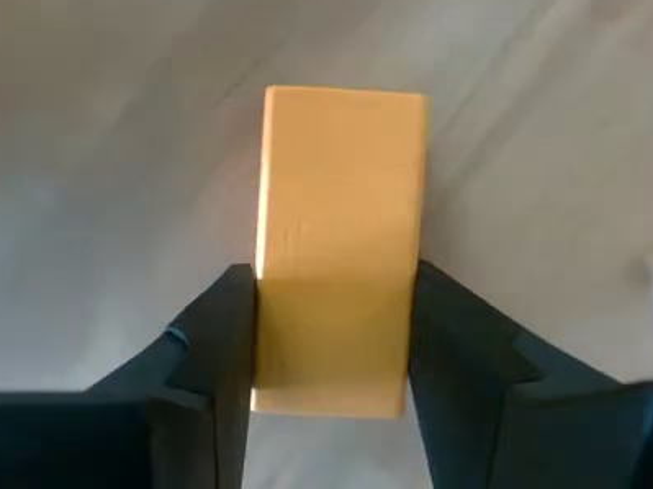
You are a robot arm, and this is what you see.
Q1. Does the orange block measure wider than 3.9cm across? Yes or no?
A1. No

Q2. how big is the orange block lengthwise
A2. 5.6cm

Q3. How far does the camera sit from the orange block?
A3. 9.2cm

